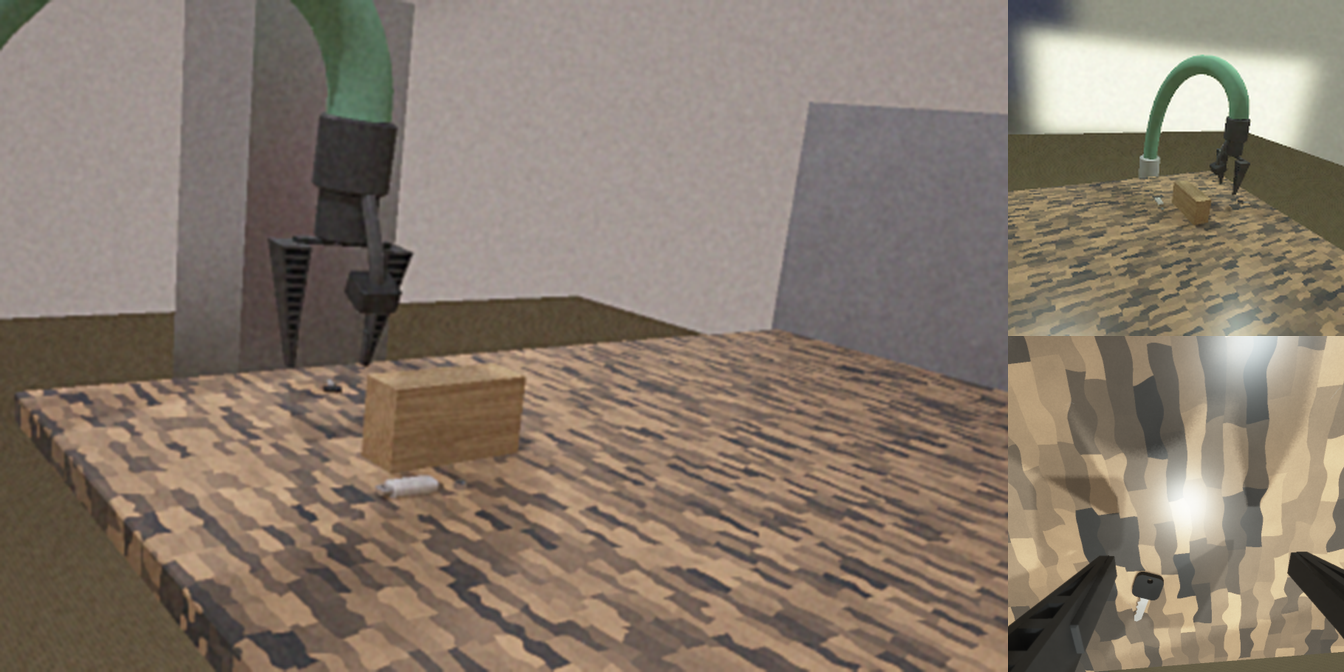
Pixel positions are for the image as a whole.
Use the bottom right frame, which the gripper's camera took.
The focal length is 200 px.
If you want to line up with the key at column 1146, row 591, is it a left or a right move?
left
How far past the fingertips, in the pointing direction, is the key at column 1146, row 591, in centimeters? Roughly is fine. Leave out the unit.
4
